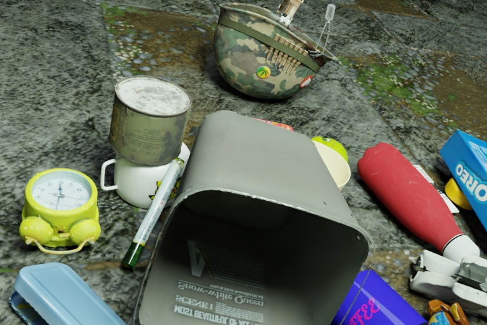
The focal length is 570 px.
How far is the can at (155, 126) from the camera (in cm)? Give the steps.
Edges: (150, 76), (150, 166)
Physical span across the line of sight: about 11.0 cm
Span in pixels = 166 - 76 = 90 px
Depth = focal length * physical span / span in pixels = 570 * 11.0 / 90 = 69.7 cm
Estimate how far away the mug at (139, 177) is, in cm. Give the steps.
Edges: (100, 182), (186, 165)
Physical span across the line of sight: about 11.3 cm
Span in pixels = sqrt((186 - 100)^2 + (182 - 165)^2) = 88 px
Depth = focal length * physical span / span in pixels = 570 * 11.3 / 88 = 73.2 cm
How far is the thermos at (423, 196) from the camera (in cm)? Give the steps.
Edges: (369, 147), (474, 256)
Physical span across the line of sight: about 22.3 cm
Span in pixels = sqrt((474 - 369)^2 + (256 - 147)^2) = 151 px
Depth = focal length * physical span / span in pixels = 570 * 22.3 / 151 = 84.2 cm
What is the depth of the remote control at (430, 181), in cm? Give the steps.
Edges: (416, 164), (457, 213)
Physical span across the line of sight: about 10.6 cm
Span in pixels = sqrt((457 - 416)^2 + (213 - 164)^2) = 64 px
Depth = focal length * physical span / span in pixels = 570 * 10.6 / 64 = 94.4 cm
